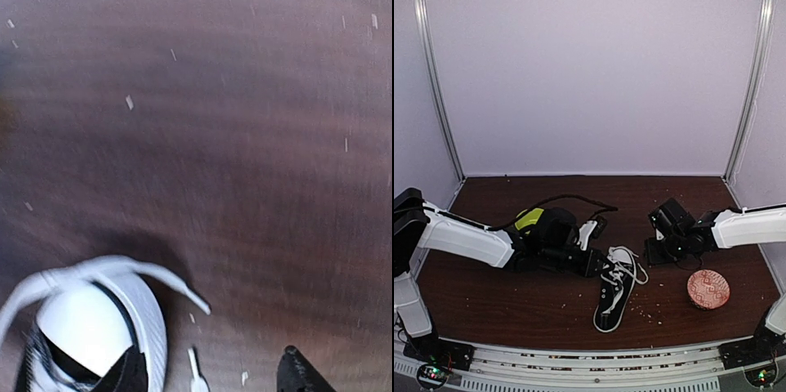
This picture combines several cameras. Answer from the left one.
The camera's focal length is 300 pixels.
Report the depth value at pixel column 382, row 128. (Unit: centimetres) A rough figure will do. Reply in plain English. From where the picture was taken, pixel column 382, row 128 is about 18 centimetres away.
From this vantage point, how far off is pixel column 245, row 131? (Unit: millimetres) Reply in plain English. The range from the camera to pixel column 245, row 131 is 198 millimetres.
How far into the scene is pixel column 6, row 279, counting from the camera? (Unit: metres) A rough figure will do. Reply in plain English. Relative to the camera, pixel column 6, row 279 sits at a depth of 0.20 metres.
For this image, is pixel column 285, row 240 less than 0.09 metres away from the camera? no
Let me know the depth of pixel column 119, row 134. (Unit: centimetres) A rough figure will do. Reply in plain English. The distance from the camera to pixel column 119, row 134 is 21 centimetres.
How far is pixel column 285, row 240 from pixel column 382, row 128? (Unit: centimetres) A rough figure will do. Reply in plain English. Between pixel column 285, row 240 and pixel column 382, row 128, the distance is 11 centimetres.
